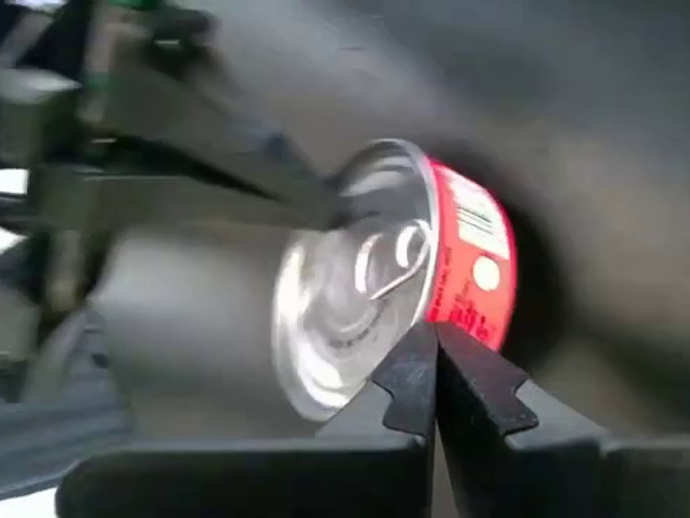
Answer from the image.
(1) Looking at this photo, is the spot at (0, 462) or the spot at (679, 400) farther from where the picture was taken? Format: JSON
Solution: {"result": "spot at (0, 462)"}
(2) From this vantage point, how far off is the spot at (63, 115) in cm? Format: JSON
Solution: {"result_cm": 12.9}
(3) What's farther from the viewpoint: the spot at (219, 239) or the spot at (314, 163)? Format: JSON
Solution: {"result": "spot at (219, 239)"}
(4) If I drew a straight line from the spot at (314, 163) to the spot at (219, 239), how long would it be in cm? Format: JSON
Solution: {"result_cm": 9.4}
(5) How far does the spot at (319, 291) sit from the spot at (0, 462) in cm? Format: JSON
Solution: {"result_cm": 207.8}
(6) Along the viewing direction, how far away is the spot at (193, 396) in cm? Format: JSON
Solution: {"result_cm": 30.1}
(7) Guess how far the spot at (319, 291) is from the lens. Give it in cm. Format: JSON
Solution: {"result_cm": 16.4}
